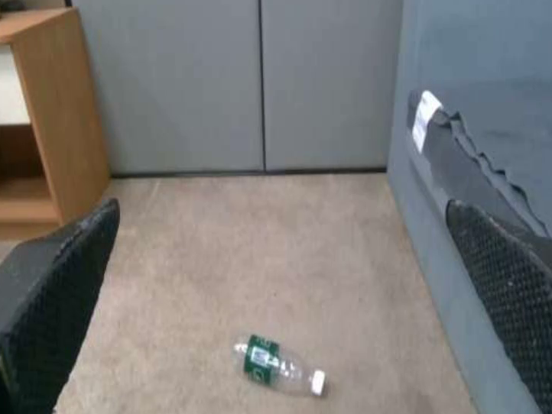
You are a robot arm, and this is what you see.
What distance is the small bottle at (279, 367) from the camera at?
1. 13.5 inches 2. 28.7 inches 3. 19.7 inches 4. 9.2 inches
2
What distance is the spot at (375, 318) from the camera at?
1. 132.6 inches 2. 67.4 inches 3. 34.3 inches
3
What distance is the spot at (350, 46) from the camera at?
1. 27.6 inches 2. 47.8 inches
2
What distance is the spot at (59, 191) from the camera at?
1. 82.6 inches 2. 167.4 inches 3. 20.1 inches 4. 40.8 inches
4
What distance is the spot at (303, 198) from the camera at?
1. 79.9 inches 2. 18.6 inches 3. 30.2 inches 4. 49.2 inches
4
